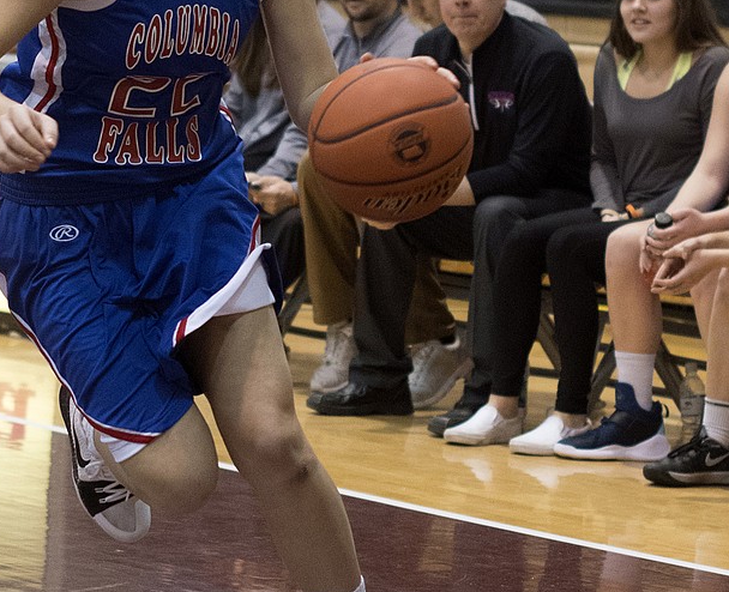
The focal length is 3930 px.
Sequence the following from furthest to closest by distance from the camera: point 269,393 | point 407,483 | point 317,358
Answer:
point 317,358 > point 407,483 > point 269,393

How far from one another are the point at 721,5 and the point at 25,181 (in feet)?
35.2

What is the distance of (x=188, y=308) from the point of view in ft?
22.2

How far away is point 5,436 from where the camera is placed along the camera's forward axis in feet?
39.1

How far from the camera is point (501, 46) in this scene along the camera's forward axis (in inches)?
514

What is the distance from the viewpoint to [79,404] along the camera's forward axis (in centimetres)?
681

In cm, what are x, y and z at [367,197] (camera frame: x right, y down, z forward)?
(1, -18, 723)

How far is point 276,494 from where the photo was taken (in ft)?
21.7

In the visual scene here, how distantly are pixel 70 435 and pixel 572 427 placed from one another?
516cm

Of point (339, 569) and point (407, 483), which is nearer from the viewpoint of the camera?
point (339, 569)

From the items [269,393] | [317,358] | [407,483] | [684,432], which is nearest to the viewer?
[269,393]

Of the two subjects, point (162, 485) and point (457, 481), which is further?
point (457, 481)

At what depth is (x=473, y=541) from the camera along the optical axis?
9.86m

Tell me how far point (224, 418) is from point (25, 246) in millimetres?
601

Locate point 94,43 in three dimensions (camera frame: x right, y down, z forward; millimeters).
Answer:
(-466, -435, 6767)

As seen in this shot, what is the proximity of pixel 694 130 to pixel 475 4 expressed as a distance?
0.82 metres

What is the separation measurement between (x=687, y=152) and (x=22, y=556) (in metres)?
4.38

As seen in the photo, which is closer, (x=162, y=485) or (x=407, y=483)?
(x=162, y=485)

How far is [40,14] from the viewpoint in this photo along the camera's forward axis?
6.64 meters

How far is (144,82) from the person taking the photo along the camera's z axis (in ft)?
22.5

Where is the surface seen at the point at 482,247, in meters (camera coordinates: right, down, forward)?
(0.38, -0.16, 12.80)

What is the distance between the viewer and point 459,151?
24.0 ft

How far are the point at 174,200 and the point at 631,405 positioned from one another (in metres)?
5.37
